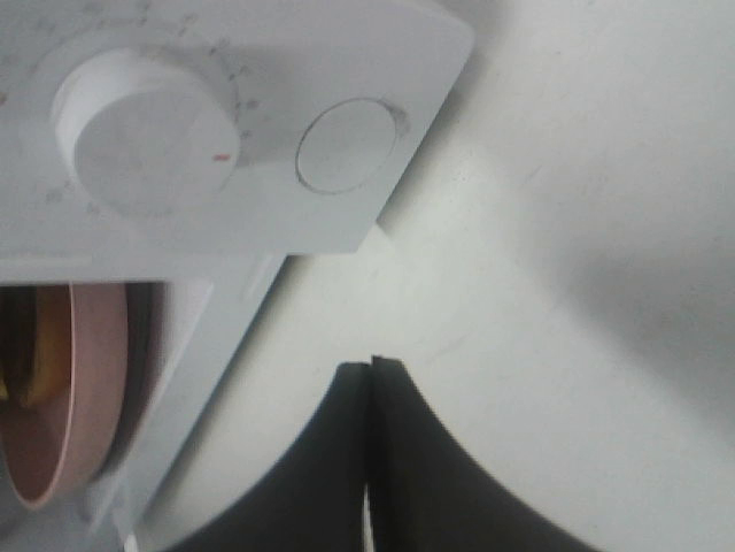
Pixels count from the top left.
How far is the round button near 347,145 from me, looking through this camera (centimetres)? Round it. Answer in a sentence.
The z-distance from the camera to the round button near 347,145 is 18 centimetres.
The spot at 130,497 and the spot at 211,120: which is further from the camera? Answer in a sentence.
Measured from the camera, the farther of the spot at 130,497 and the spot at 211,120 is the spot at 130,497.
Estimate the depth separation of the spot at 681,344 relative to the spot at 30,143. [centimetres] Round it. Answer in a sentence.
The difference in camera distance, the spot at 681,344 minus the spot at 30,143, is 2 centimetres.
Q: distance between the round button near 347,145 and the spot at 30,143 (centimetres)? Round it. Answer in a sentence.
As the crow flies, the round button near 347,145 to the spot at 30,143 is 9 centimetres.
